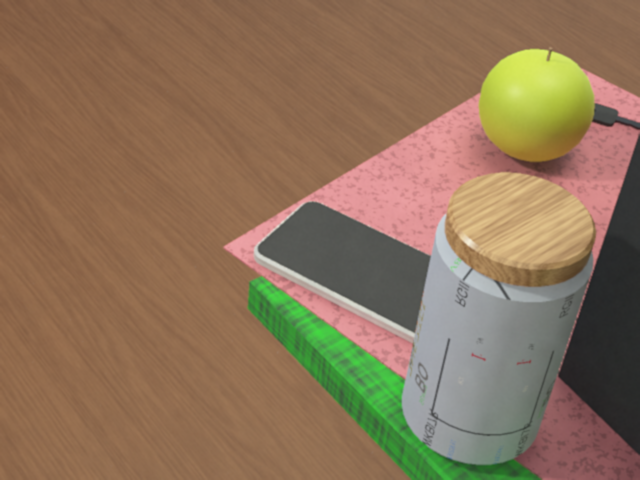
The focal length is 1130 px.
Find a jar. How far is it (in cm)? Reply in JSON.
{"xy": [496, 315], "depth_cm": 54.6}
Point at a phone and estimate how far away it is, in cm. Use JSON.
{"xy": [349, 265], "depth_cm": 72.8}
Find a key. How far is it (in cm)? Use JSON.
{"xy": [611, 117], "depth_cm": 89.4}
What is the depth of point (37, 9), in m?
2.296
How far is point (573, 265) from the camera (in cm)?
53.6
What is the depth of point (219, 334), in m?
1.659
